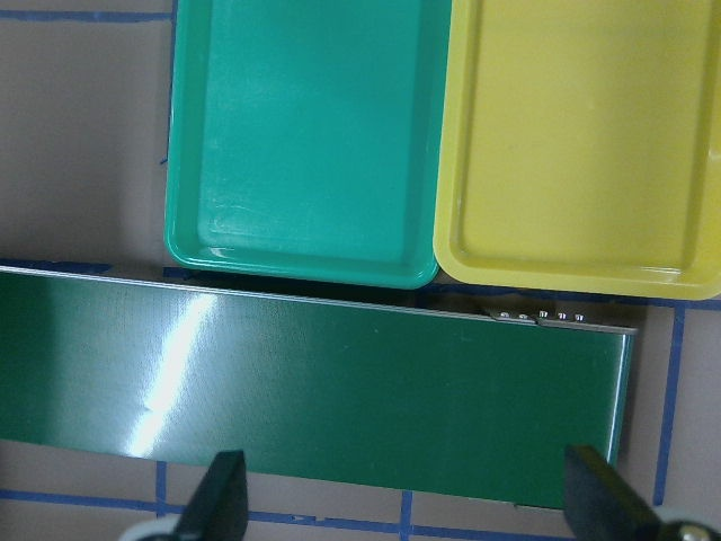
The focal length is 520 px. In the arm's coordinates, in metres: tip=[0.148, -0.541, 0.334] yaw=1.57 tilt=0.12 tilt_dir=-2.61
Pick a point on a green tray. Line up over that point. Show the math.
Green tray: at (309, 100)
Going straight down, the gripper lands at: (398, 337)
Error right in the picture ≈ -0.077 m
Error up in the picture ≈ 0.212 m
Picture right, in the arm's axes = (cos(yaw), sin(yaw)) = (cos(1.57), sin(1.57)) = (0.001, 1.000)
Picture up, in the arm's axes = (-sin(yaw), cos(yaw)) = (-1.000, 0.001)
Move = error right × picture right + error up × picture up = -0.077 × (0.001, 1.000) + 0.212 × (-1.000, 0.001) = (-0.212, -0.077) m
Goal = tip + move = (0.148, -0.541) + (-0.212, -0.077) = (-0.064, -0.618) m
Distance to move = √((-0.212)² + (-0.077)²) = 0.226 m
Lined up to begin with (within 0.02 m)? 0.226 ≥ 0.02, so no
